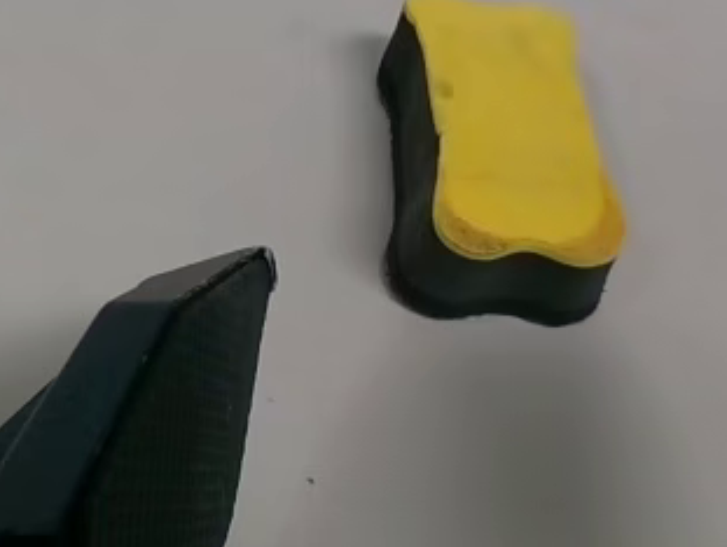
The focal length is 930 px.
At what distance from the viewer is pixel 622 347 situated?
0.161m

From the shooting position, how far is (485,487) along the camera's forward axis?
139 millimetres

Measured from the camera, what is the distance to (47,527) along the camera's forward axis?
6.1cm

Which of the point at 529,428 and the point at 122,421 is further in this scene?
the point at 529,428

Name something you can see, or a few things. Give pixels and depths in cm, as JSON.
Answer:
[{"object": "eraser", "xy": [506, 150], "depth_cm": 14.9}]

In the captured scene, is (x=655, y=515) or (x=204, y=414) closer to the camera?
(x=204, y=414)

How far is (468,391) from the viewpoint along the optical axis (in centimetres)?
15.1

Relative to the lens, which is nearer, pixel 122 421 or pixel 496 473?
pixel 122 421

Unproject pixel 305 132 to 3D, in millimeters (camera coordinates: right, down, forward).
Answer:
(-11, -28, 185)

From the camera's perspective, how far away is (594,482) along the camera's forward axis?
14.2cm

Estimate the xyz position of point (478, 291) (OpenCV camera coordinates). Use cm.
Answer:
(1.8, 0.3, 14.6)

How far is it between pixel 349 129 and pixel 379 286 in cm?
4.0

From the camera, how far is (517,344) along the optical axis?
0.159 m

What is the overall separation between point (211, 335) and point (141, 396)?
1.7 cm

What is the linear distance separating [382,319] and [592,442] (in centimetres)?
4.0

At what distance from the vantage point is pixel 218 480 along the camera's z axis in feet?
0.292

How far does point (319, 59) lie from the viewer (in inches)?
7.83

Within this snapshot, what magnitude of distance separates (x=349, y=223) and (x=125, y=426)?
10.7 cm
